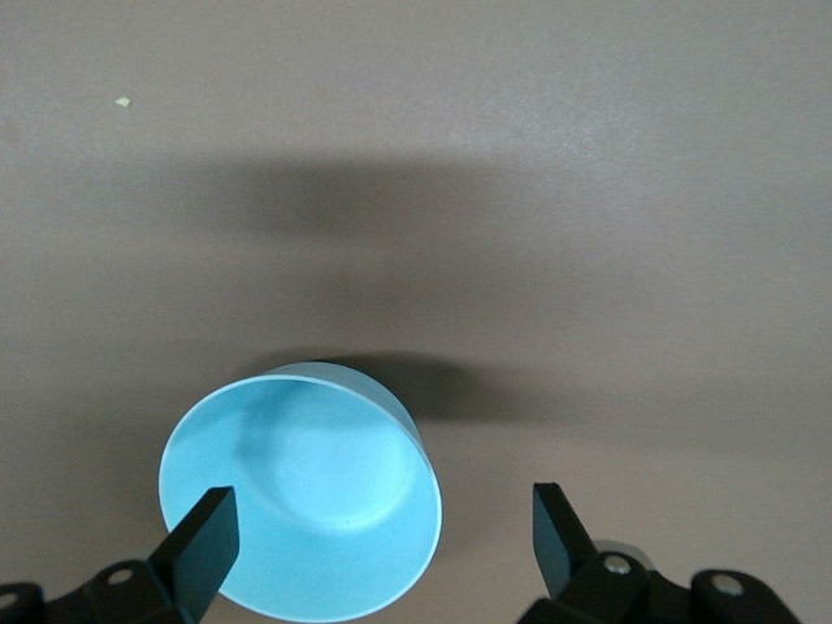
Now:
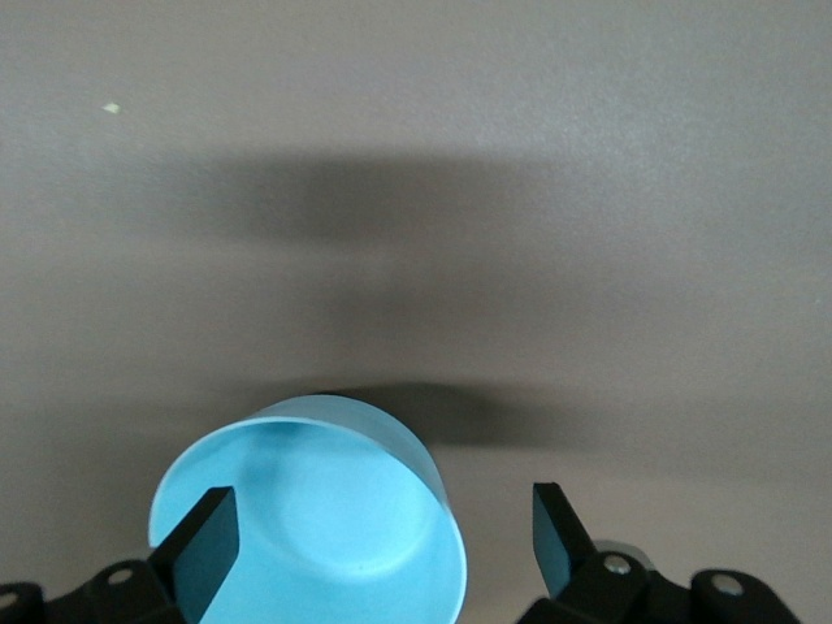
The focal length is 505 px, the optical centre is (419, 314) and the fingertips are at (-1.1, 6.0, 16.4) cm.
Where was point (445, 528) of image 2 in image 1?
[424, 483]
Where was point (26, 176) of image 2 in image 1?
[42, 162]
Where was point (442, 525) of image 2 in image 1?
[422, 481]
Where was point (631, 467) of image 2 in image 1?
[611, 438]
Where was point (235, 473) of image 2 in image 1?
[234, 434]
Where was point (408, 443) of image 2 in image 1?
[393, 403]
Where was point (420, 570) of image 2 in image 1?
[400, 522]
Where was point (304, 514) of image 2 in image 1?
[296, 472]
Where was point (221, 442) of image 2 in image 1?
[222, 403]
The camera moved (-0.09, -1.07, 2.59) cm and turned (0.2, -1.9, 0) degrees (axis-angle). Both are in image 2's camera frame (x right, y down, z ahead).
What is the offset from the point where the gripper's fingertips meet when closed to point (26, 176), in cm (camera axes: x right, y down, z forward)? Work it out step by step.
Match in image 1: (42, 162)
Lens distortion: small
With the camera's turn undone = (42, 162) rotated by (-0.2, 1.9, 0) degrees = (68, 167)
Shift in x = 68 - 26 = 42 px
Pixels from centre = 68 - 419 = -351 px
Depth = (focal length * move right - pixels from centre * move ahead) / shift = (505 * (-0.09) - (-351) * 2.59) / 42 = (-45.45 - (-909.09)) / 42 = 863.64 / 42 = 20.6 cm
Right of the camera: about -16.2 cm
Down from the camera: about -5.7 cm
From the fingertips = (right, down, depth) - fingertips = (-16.2, -5.7, 20.6) - (-1.1, 6.0, 16.4) = (-15.1, -11.7, 4.2) cm
Between the fingers? no
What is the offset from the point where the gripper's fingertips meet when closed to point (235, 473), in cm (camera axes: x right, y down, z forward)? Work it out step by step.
Match in image 1: (234, 434)
Lens distortion: small
With the camera's turn undone = (234, 434) rotated by (-0.2, 1.9, 0) degrees = (253, 434)
Shift in y = 434 - 473 = -39 px
Pixels from centre = 434 - 314 = 120 px
Depth = (focal length * move down - pixels from centre * move ahead) / shift = (505 * (-1.07) - 120 * 2.59) / (-39) = (-540.35 - 310.8) / (-39) = -851.15 / (-39) = 21.8 cm
Right of the camera = (x - centre x) * depth / focal length = (235 - 419) * 21.8 / 505 = -7.9 cm
Down from the camera = (y - centre y) * depth / focal length = (473 - 314) * 21.8 / 505 = 6.9 cm
From the fingertips = (right, down, depth) - fingertips = (-7.9, 6.9, 21.8) - (-1.1, 6.0, 16.4) = (-6.8, 0.9, 5.4) cm
Between the fingers? no
